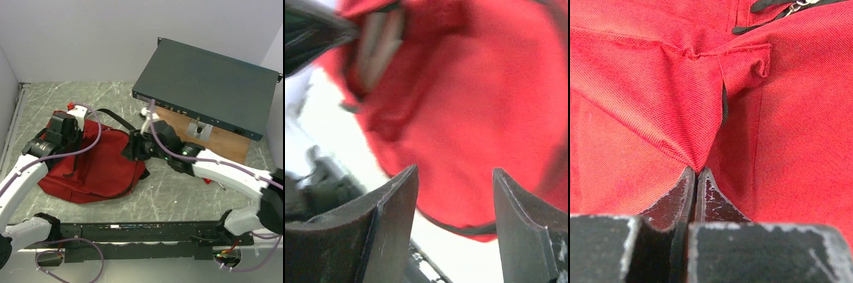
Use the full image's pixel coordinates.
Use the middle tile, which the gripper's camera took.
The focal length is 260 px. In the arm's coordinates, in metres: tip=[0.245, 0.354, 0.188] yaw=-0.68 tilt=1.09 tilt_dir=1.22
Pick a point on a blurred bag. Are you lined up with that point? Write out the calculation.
Blurred bag: pixel (493, 100)
Where the gripper would land if lowered straight down: (541, 172)
Gap right in the picture ~ -0.030 m
Gap up in the picture ~ 0.076 m
Picture right, in the arm's axes = (cos(yaw), sin(yaw)) = (cos(-0.68), sin(-0.68)) = (0.778, -0.629)
Picture up, in the arm's axes = (-sin(yaw), cos(yaw)) = (0.629, 0.778)
Move = gap right * picture right + gap up * picture up = -0.030 * (0.778, -0.629) + 0.076 * (0.629, 0.778) = (0.024, 0.078) m
Goal = tip + move = (0.245, 0.354) + (0.024, 0.078) = (0.269, 0.432) m
Distance to move = sqrt(0.024**2 + 0.078**2) = 0.082 m
Lined up (within 0.02 m)? 0.082 >= 0.02, so no
